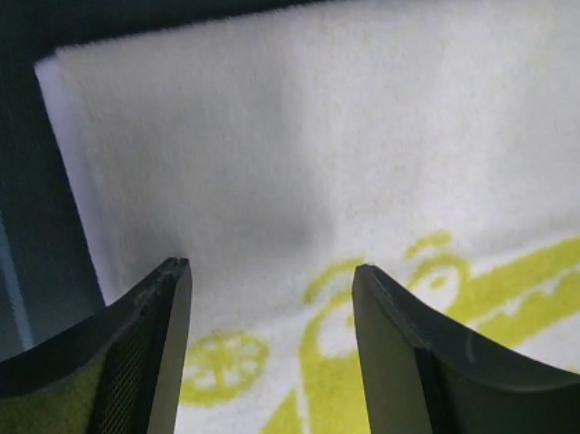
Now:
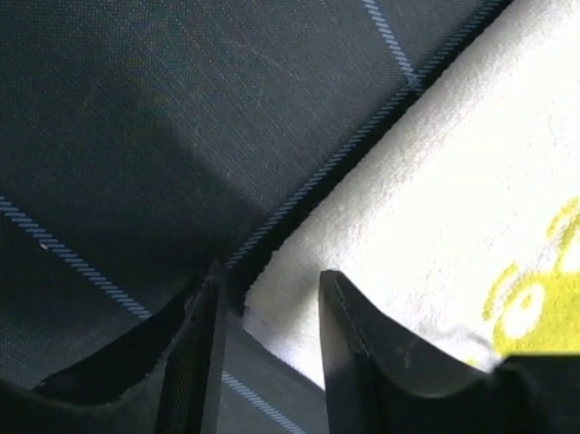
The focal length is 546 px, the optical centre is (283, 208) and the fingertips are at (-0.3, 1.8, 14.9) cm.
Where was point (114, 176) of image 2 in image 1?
out of view
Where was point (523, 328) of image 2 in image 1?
[338, 349]
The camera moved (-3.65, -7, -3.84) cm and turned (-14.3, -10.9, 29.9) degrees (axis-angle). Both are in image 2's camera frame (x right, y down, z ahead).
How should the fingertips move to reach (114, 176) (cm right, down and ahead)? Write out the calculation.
Match in image 1: out of view, so can't triangulate
Estimated depth ≈ 13.5 cm
Right of the camera = (x − centre x) × depth / focal length = (114 − 283) × 13.5 / 546 = -4.2 cm
Down from the camera = (y − centre y) × depth / focal length = (176 − 208) × 13.5 / 546 = -0.8 cm
From the fingertips = (right, down, depth) − fingertips = (-4.2, -0.8, 13.5) − (-0.3, 1.8, 14.9) = (-3.9, -2.6, -1.4) cm
If I closed now, would that point be between the fingertips? no
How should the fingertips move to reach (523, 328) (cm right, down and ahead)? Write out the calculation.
Match in image 1: (338, 349)
Lens distortion: small
Corrected for the turn = (338, 349) rotated by (14.3, 10.9, -29.9) degrees = (470, 145)
Disparity in y = 145 − 328 = -183 px
Pixels from centre = 145 − 208 = -63 px
Depth = (focal length × move down − pixels from centre × move ahead) / disparity = (546 × (-7) − (-63) × (-3.84)) / (-183) = (-3822 − 241.92) / (-183) = -4063.92 / (-183) = 22.2 cm
Right of the camera = (x − centre x) × depth / focal length = (523 − 283) × 22.2 / 546 = 9.8 cm
Down from the camera = (y − centre y) × depth / focal length = (328 − 208) × 22.2 / 546 = 4.9 cm
From the fingertips = (right, down, depth) − fingertips = (9.8, 4.9, 22.2) − (-0.3, 1.8, 14.9) = (10.1, 3.1, 7.3) cm
If I closed now, would that point be between the fingertips? no
